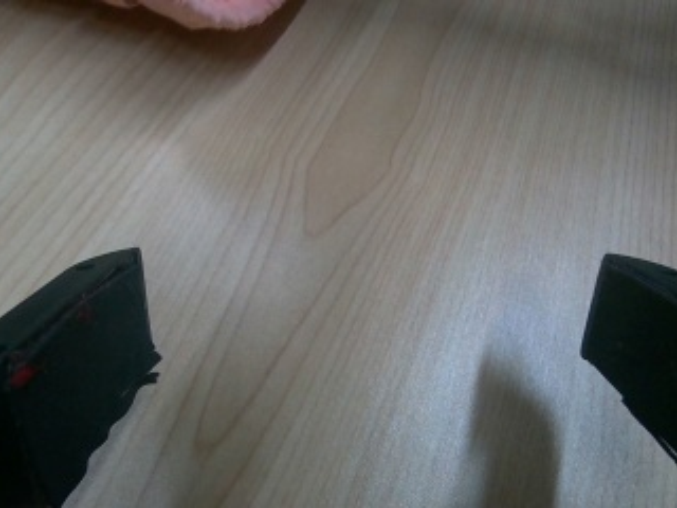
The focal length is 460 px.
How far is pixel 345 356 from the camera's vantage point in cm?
11.1

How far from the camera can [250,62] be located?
161 millimetres

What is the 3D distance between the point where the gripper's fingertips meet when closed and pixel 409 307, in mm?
14

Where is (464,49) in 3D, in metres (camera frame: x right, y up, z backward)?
(0.046, 0.075, -0.170)

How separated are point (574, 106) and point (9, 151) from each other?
0.183 m

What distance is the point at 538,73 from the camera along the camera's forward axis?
0.546 ft

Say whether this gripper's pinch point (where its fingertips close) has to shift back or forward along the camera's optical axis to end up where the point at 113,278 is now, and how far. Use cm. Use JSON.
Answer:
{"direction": "back", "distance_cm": 3.9}

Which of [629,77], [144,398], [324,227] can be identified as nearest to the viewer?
[144,398]

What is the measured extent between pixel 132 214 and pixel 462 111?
0.358ft

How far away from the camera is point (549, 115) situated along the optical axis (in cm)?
15.6

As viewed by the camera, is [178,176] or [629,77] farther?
[629,77]

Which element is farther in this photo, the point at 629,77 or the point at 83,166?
the point at 629,77

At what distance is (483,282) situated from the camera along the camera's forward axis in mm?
123

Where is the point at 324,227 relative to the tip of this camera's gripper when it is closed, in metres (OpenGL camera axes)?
(-0.010, 0.015, -0.015)

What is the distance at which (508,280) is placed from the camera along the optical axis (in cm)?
12.3

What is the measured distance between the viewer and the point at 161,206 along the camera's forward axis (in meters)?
0.129

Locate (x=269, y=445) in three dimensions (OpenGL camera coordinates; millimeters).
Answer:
(-15, -42, -100)

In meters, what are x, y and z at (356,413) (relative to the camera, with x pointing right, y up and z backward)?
(0.004, -0.036, -0.104)

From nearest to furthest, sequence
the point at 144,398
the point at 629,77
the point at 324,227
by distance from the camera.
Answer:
the point at 144,398, the point at 324,227, the point at 629,77

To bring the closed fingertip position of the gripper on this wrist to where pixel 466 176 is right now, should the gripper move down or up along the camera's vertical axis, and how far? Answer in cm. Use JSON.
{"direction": "up", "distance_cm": 3.1}

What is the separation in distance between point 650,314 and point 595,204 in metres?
0.072

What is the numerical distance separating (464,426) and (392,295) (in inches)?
1.38

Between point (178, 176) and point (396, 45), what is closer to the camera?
point (178, 176)

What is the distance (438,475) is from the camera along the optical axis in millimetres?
99

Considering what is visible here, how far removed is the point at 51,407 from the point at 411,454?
0.072 meters

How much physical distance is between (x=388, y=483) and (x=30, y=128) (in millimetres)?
145

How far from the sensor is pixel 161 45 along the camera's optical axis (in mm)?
163
